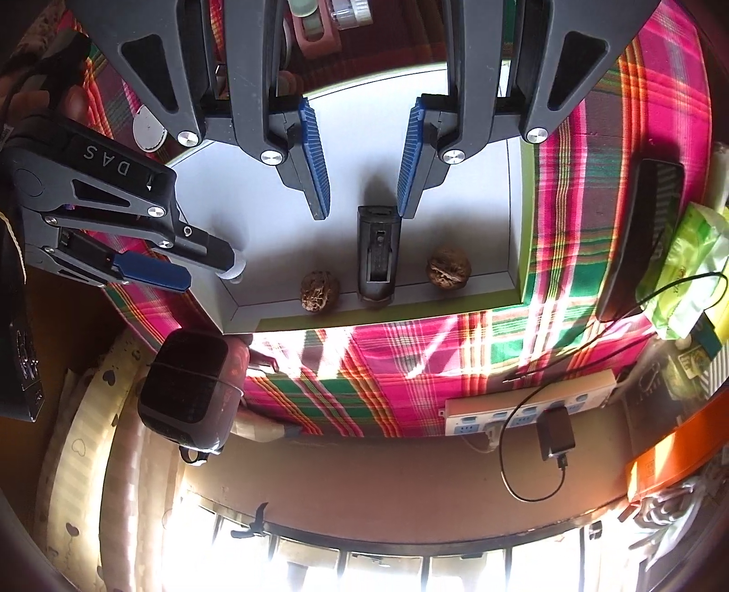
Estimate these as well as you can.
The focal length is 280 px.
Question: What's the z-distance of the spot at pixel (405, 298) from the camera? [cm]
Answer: 19.7 centimetres

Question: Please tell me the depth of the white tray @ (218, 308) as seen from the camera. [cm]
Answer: 21.9 centimetres

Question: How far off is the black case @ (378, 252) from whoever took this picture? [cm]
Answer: 16.9 centimetres

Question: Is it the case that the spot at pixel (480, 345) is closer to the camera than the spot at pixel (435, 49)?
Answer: no

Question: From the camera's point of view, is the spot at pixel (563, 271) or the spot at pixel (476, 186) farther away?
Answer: the spot at pixel (563, 271)

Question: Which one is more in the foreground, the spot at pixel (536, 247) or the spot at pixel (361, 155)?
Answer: the spot at pixel (361, 155)

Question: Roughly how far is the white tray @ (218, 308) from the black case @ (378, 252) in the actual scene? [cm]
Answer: 15.0 centimetres

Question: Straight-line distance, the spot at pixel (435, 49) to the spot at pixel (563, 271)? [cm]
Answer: 18.3 centimetres

